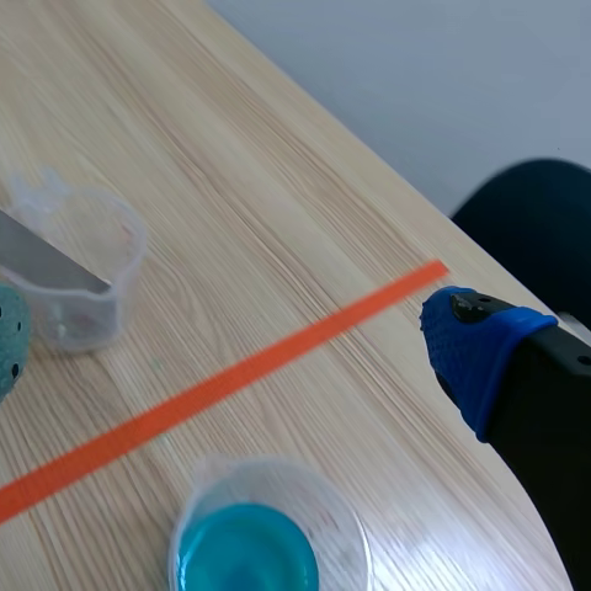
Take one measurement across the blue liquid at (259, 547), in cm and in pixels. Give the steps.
Physical span ≈ 7.6 cm
Opposite edges: (180, 547), (310, 547)
Apparent span = 310 - 180 = 130 px
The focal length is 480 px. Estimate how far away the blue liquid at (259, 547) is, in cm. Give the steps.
Depth = focal length · physical span / apparent span = 480 · 7.6 / 130 = 28.1 cm
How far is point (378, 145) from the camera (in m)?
1.00
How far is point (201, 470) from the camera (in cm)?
31.8
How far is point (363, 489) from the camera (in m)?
0.34
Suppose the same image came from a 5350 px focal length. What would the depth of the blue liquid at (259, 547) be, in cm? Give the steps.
Depth = focal length · physical span / apparent span = 5350 · 7.6 / 130 = 312.8 cm
